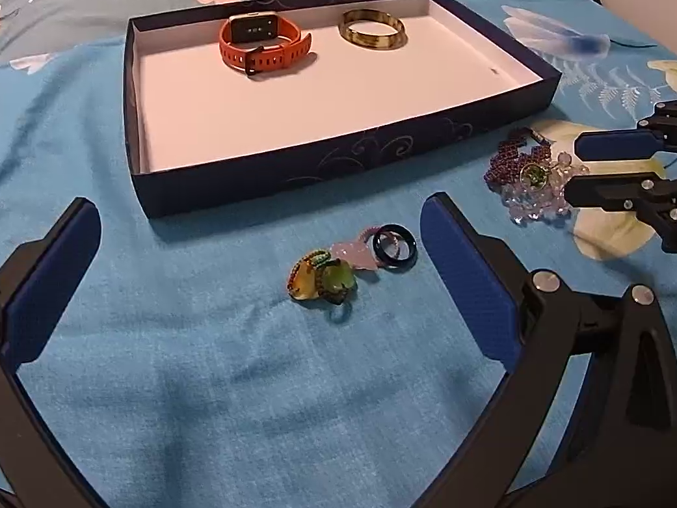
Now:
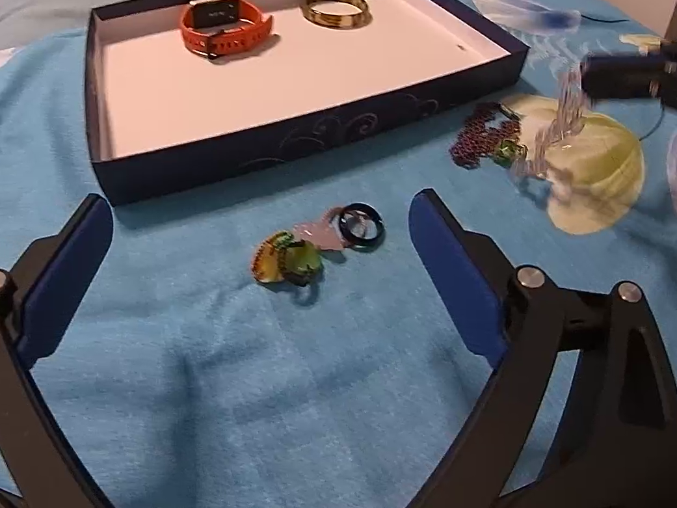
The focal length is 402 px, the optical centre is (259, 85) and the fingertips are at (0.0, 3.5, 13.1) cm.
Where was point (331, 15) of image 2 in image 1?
[368, 35]
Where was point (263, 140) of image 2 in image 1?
[302, 159]
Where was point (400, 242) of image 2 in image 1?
[432, 264]
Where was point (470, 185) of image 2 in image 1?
[502, 211]
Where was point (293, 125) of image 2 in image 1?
[332, 145]
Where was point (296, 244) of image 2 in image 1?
[332, 263]
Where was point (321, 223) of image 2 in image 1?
[357, 242]
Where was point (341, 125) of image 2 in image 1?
[379, 147]
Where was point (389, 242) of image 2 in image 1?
[421, 264]
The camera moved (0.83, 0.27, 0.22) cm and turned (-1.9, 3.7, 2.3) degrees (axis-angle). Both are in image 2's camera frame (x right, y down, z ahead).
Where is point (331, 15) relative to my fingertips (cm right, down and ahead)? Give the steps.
In image 1: (368, 35)
Lens distortion: small
Corrected for the turn = (368, 35) rotated by (1.9, -3.7, -2.3) degrees = (339, 18)
Disparity in x = 339 - 331 = 8 px, too small to triangulate
Depth ≈ 32.9 cm
Right of the camera ≈ 6.0 cm
Down from the camera ≈ -5.9 cm
Offset = (right, down, depth) - fingertips = (6.0, -5.9, 32.9) - (0.0, 3.5, 13.1) = (6.0, -9.4, 19.8) cm
Is that point where the fingertips would close? no
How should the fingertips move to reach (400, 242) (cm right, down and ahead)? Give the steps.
In image 1: (432, 264)
Lens distortion: too large to triangulate
Depth ≈ 16.9 cm
Right of the camera ≈ 6.6 cm
Down from the camera ≈ 7.3 cm
Offset = (right, down, depth) - fingertips = (6.6, 7.3, 16.9) - (0.0, 3.5, 13.1) = (6.6, 3.8, 3.8) cm
Is that point where the fingertips would close? no
